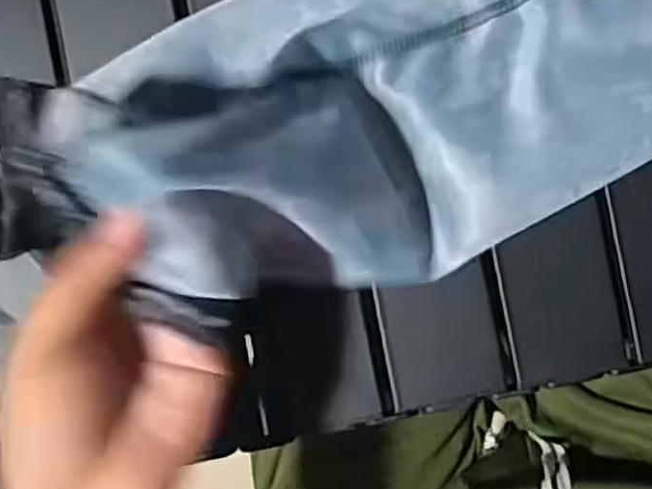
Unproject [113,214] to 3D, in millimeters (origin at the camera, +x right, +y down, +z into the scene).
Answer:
(-67, -11, 254)

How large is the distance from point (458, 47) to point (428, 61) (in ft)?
0.05

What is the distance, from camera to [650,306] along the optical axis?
1.102 ft

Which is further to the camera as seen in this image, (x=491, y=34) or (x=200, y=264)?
(x=491, y=34)

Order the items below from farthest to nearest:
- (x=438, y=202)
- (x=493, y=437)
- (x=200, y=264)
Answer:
(x=493, y=437) > (x=438, y=202) > (x=200, y=264)

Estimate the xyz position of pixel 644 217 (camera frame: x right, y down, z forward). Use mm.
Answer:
(151, -12, 333)

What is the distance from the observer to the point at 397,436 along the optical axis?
415 millimetres

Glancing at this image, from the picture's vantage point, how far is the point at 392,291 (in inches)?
13.70

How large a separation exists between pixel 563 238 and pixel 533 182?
1.65 inches

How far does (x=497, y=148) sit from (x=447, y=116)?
0.03 m

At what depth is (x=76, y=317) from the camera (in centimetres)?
25.8

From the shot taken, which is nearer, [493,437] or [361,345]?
[361,345]

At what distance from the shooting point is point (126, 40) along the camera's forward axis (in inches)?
13.65

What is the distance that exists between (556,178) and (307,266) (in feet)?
0.38

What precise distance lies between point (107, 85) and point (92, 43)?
27 millimetres

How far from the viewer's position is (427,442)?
1.364ft

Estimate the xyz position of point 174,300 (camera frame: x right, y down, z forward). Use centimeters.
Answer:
(-5.0, 1.8, 26.5)

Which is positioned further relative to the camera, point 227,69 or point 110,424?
point 227,69

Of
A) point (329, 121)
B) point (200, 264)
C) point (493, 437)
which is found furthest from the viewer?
point (493, 437)

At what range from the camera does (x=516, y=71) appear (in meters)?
0.31

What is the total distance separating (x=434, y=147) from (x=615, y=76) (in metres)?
0.09

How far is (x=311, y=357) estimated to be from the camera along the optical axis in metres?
0.36

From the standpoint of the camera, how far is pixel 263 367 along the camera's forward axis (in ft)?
1.19
